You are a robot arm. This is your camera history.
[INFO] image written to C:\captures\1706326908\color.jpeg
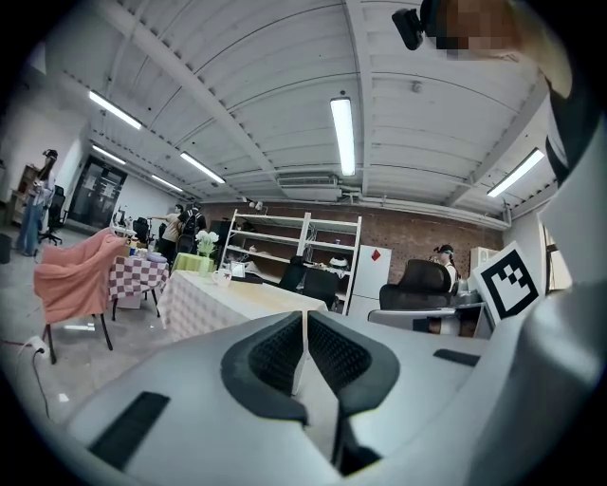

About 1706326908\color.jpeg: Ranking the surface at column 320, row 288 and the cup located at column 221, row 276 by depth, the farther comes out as the surface at column 320, row 288.
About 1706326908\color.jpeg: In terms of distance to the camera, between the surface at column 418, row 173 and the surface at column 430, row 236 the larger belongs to the surface at column 430, row 236.
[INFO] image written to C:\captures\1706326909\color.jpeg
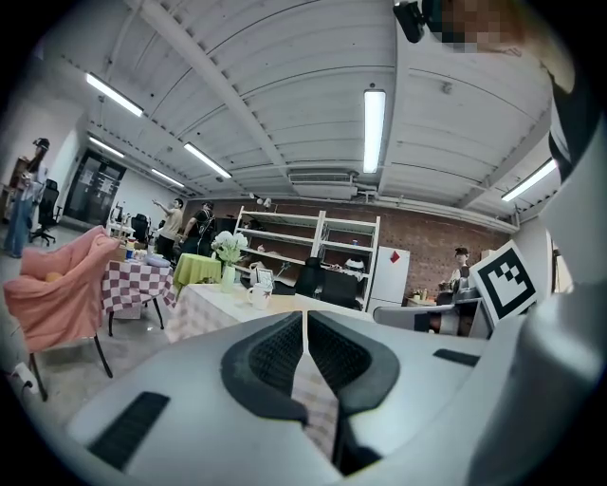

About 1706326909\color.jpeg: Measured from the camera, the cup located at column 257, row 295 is 52 centimeters away.
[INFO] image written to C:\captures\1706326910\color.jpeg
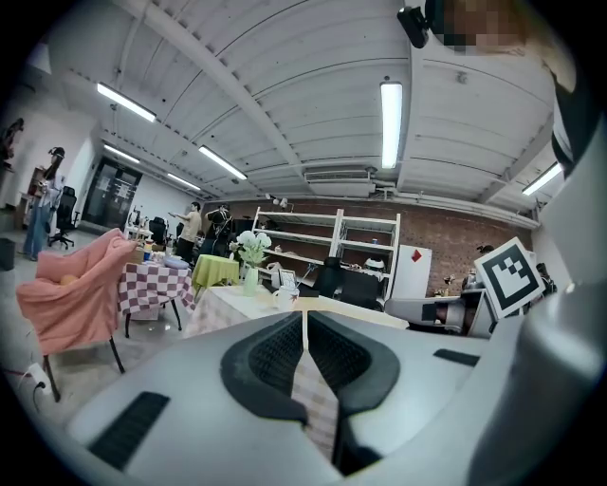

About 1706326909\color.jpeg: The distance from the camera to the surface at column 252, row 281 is 83 centimeters.
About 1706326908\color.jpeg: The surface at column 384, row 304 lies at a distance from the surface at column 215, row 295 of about 80 centimeters.
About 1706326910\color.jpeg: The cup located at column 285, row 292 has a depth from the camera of 49 centimeters.
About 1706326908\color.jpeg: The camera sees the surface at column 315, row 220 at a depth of 265 centimeters.
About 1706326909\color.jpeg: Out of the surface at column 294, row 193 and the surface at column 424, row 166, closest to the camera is the surface at column 424, row 166.
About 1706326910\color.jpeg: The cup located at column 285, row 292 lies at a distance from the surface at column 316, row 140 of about 242 centimeters.
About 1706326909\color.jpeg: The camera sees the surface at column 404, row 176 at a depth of 215 centimeters.
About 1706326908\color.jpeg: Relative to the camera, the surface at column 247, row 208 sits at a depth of 414 centimeters.
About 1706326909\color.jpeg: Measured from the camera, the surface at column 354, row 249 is 229 centimeters away.
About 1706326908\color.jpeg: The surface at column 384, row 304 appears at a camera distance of 64 centimeters.
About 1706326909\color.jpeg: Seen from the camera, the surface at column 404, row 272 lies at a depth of 192 centimeters.
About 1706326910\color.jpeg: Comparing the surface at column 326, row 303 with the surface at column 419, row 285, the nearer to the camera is the surface at column 326, row 303.
